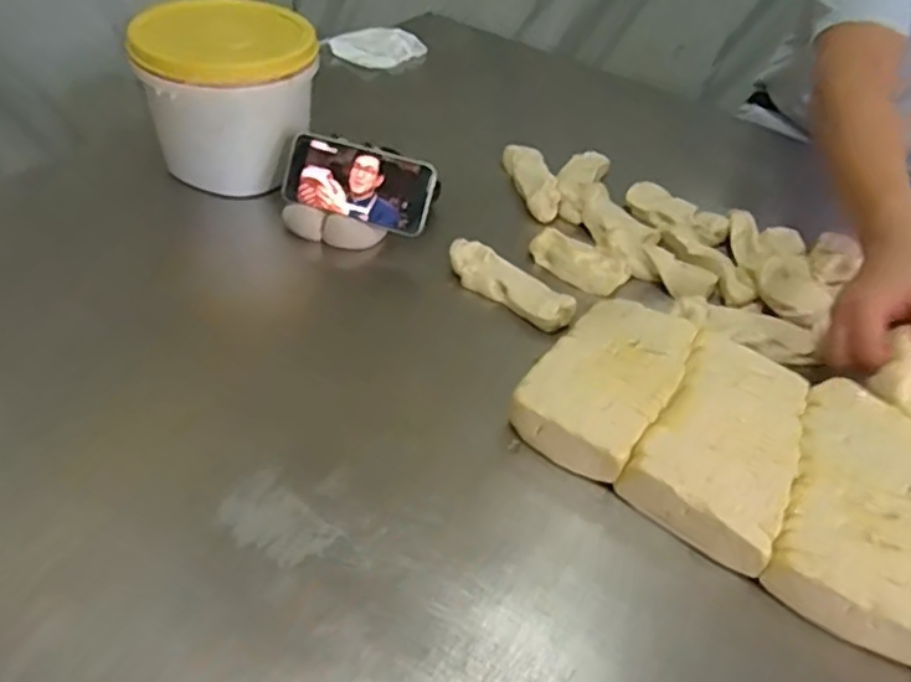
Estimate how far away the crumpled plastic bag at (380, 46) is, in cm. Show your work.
Edge pixels: (320, 44), (424, 44)
Real span across the view ≈ 16.2 cm
Span in pixels = 424 - 320 = 104 px
Focal length ≈ 710 px
Depth = focal length × real span / span in pixels = 710 × 16.2 / 104 = 110.6 cm
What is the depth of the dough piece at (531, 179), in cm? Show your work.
Edge pixels: (511, 144), (554, 219)
Real span across the view ≈ 10.5 cm
Span in pixels = √((554 - 511)² + (219 - 144)²) = 86 px
Depth = focal length × real span / span in pixels = 710 × 10.5 / 86 = 86.7 cm
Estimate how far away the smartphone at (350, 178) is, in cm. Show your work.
Edge pixels: (289, 161), (435, 200)
Real span across the view ≈ 15.6 cm
Span in pixels = √((435 - 289)² + (200 - 161)²) = 151 px
Depth = focal length × real span / span in pixels = 710 × 15.6 / 151 = 73.4 cm
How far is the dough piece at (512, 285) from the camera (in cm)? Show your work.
Edge pixels: (449, 249), (570, 322)
Real span across the view ≈ 14.0 cm
Span in pixels = √((570 - 449)² + (322 - 249)²) = 141 px
Depth = focal length × real span / span in pixels = 710 × 14.0 / 141 = 70.5 cm
